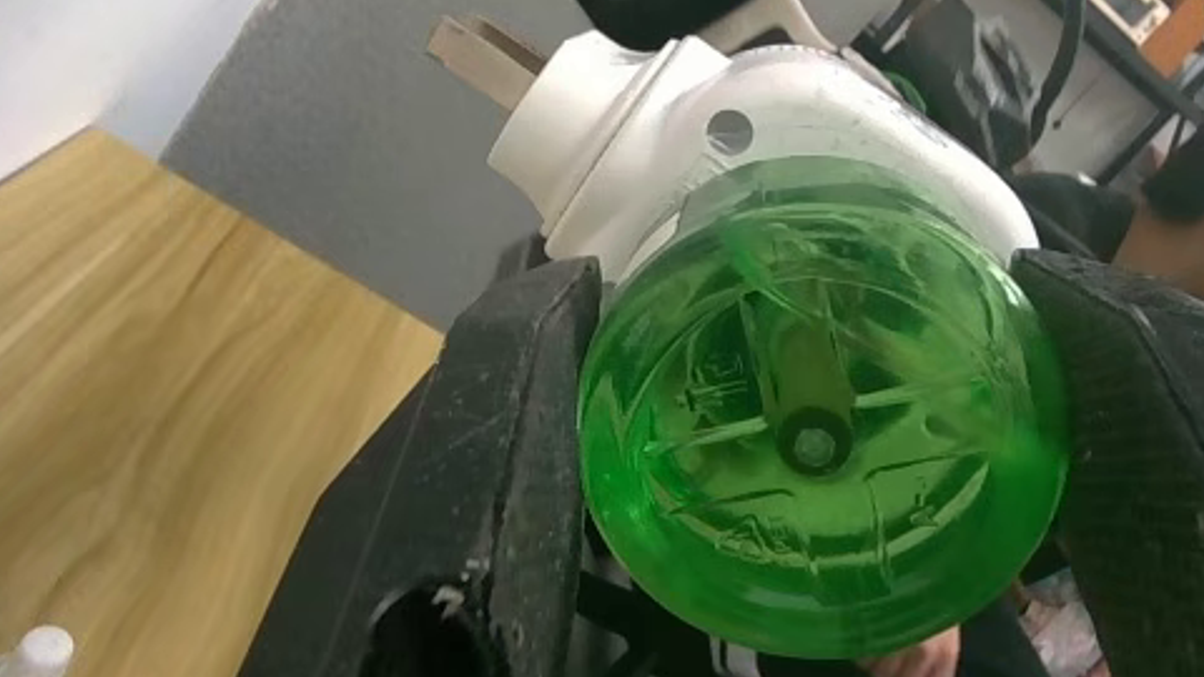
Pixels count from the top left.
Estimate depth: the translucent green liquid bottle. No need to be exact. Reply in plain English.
About 0.09 metres from the camera.
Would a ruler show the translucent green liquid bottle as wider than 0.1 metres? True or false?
False.
